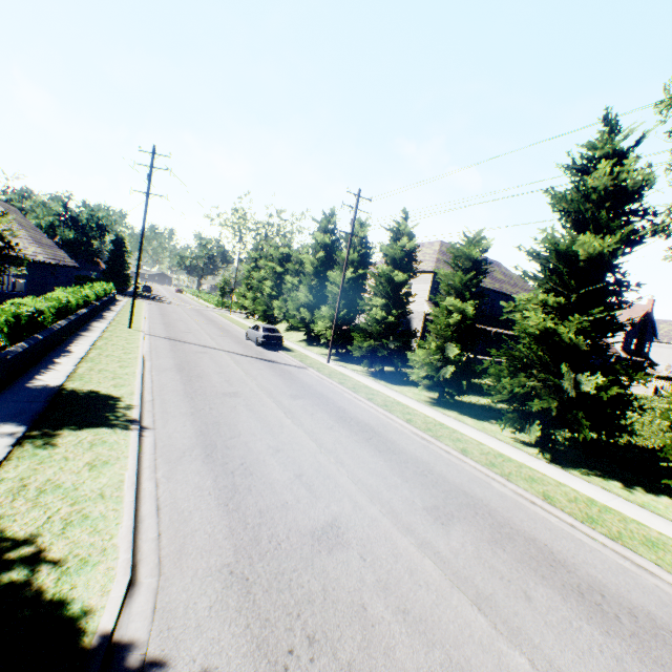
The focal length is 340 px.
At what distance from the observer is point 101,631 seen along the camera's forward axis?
11.6 feet

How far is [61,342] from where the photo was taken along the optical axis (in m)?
15.5

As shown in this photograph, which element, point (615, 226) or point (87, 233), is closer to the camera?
point (615, 226)

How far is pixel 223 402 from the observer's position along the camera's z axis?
1167 centimetres

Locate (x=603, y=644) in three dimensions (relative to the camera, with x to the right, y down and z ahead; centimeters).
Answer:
(370, 427, 466)

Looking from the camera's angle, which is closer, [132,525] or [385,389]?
[132,525]

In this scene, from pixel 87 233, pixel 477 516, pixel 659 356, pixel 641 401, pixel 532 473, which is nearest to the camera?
pixel 477 516

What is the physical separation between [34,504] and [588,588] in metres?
9.13

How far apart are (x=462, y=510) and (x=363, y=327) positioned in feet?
54.9

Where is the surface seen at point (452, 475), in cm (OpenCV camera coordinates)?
(319, 383, 924)

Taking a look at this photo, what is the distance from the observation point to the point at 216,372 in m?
15.7

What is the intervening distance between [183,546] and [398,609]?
323 cm

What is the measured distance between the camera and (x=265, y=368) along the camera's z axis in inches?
731

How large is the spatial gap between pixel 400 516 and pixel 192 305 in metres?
60.5

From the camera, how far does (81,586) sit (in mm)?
4000

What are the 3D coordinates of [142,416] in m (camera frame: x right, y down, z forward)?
(-5.41, 2.24, 9.38)

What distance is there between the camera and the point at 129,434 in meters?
7.96

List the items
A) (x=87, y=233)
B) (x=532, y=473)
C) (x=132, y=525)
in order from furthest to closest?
(x=87, y=233)
(x=532, y=473)
(x=132, y=525)

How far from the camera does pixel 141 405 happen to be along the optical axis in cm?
1011

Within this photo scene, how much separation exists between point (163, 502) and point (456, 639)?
4971 millimetres

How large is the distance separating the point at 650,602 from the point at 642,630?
99 cm

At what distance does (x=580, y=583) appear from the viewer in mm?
5820

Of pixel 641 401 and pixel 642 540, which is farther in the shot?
pixel 641 401
